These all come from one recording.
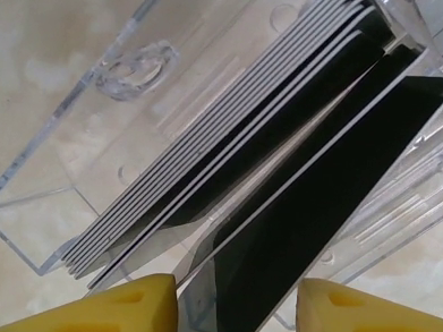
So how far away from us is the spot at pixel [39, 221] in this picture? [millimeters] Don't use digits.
two hundred thirty-six millimetres
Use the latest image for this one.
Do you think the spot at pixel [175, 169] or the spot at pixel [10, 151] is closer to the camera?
the spot at pixel [175, 169]
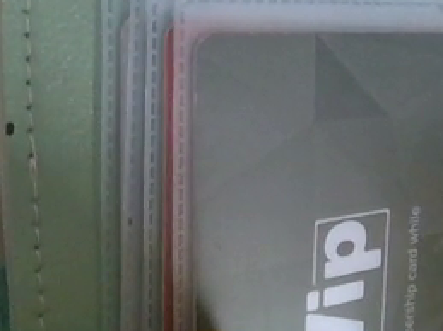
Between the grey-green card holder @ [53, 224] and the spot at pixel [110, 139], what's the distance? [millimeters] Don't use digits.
thirteen millimetres
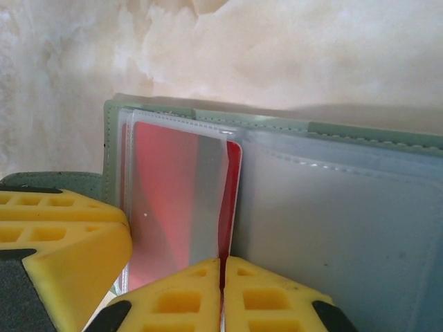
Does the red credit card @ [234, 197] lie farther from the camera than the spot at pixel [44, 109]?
no
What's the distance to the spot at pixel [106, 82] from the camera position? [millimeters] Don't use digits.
one hundred forty millimetres
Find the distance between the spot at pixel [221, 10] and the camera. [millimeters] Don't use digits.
ninety-four millimetres
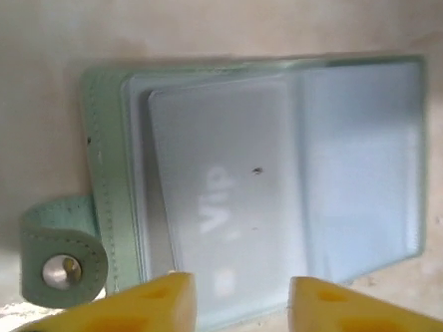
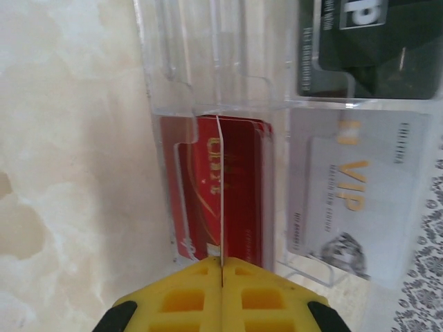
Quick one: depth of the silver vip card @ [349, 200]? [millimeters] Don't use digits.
one hundred thirty-two millimetres
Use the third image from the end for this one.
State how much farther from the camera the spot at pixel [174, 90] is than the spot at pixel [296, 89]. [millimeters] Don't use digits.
thirty millimetres
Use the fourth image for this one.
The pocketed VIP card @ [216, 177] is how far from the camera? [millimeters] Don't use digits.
one hundred forty-six millimetres
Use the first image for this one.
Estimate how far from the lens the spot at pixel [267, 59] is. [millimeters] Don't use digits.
seventy-six millimetres
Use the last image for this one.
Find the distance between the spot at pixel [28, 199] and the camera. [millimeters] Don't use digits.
one hundred fourteen millimetres
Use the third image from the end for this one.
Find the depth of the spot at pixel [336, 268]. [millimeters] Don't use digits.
seventy-six millimetres
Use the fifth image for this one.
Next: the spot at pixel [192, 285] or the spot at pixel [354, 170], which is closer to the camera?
the spot at pixel [192, 285]
